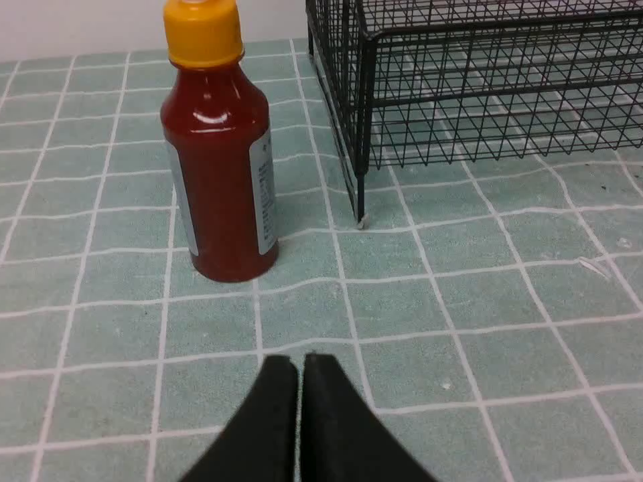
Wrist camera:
Input: So is point (357, 146) further from the camera than 700 mm, would you say? (yes/no)
Output: No
Input: what's the real distance point (574, 268) to point (633, 94)
Output: 220 mm
Input: What depth would a depth sensor at the camera report for point (82, 128)?
Output: 444 mm
Input: What depth does the camera see point (274, 311) at?
Output: 310 mm
